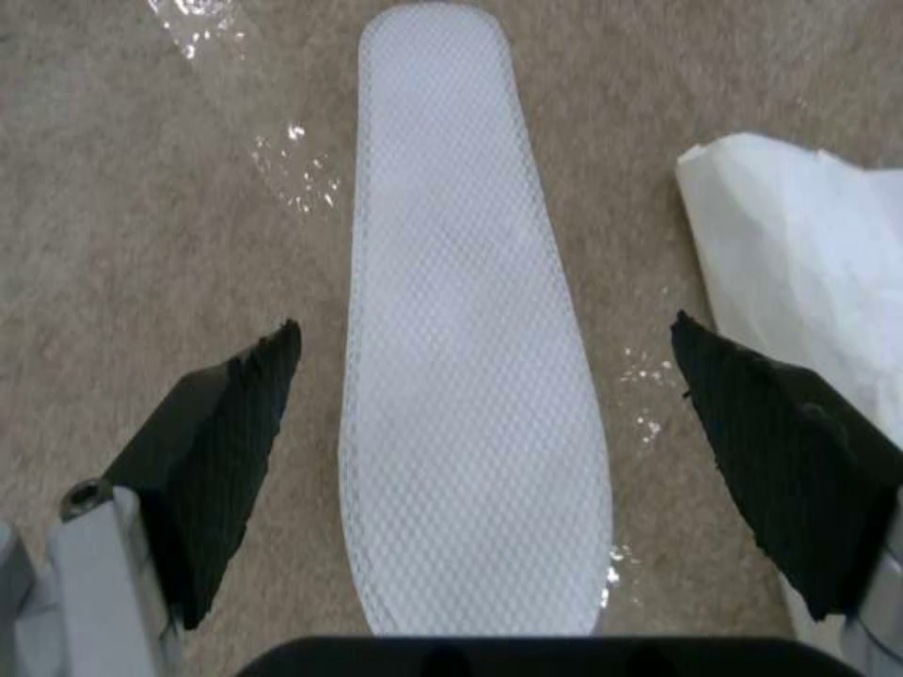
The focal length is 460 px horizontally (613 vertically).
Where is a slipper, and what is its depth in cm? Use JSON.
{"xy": [470, 283], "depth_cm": 20.2}
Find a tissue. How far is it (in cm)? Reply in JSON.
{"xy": [800, 244], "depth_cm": 16.7}
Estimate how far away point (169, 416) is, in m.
0.082
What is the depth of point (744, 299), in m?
0.184
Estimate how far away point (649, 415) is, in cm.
20.7
